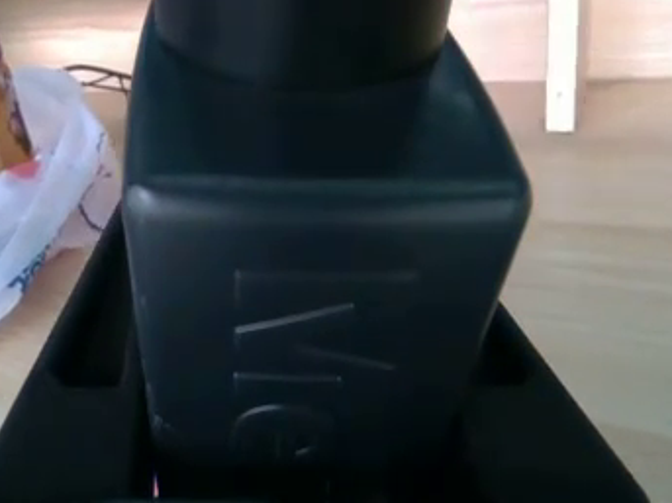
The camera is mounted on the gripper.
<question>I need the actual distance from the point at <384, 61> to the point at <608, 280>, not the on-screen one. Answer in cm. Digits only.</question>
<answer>30.7</answer>
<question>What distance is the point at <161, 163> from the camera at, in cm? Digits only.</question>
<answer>5.2</answer>
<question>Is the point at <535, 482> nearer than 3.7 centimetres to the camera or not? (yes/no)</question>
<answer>No.</answer>
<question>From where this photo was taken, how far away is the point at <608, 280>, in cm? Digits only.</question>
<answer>34.0</answer>
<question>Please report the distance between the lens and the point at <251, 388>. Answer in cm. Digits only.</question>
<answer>6.6</answer>
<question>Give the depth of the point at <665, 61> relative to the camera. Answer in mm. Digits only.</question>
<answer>506</answer>
